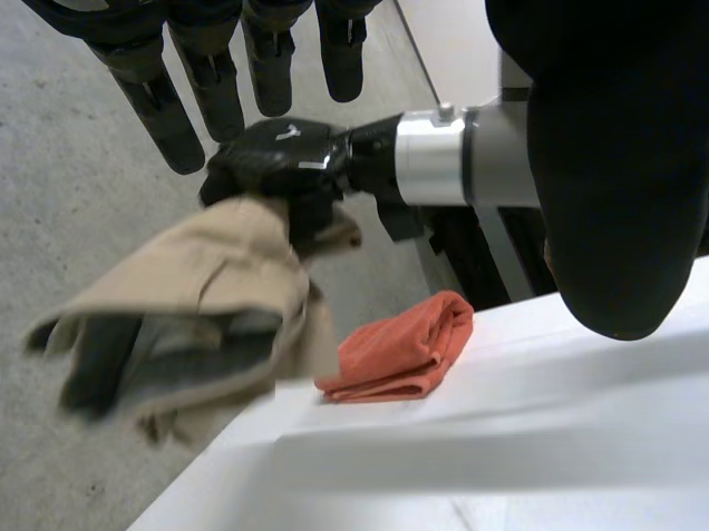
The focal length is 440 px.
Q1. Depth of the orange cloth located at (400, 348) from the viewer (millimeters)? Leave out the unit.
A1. 587

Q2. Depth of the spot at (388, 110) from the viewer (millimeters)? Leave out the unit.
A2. 1922

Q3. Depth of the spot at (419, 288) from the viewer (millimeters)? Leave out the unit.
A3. 1660

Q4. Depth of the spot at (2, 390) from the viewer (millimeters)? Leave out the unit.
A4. 548

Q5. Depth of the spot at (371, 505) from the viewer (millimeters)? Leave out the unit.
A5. 426

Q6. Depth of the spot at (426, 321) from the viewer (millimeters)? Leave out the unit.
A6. 603

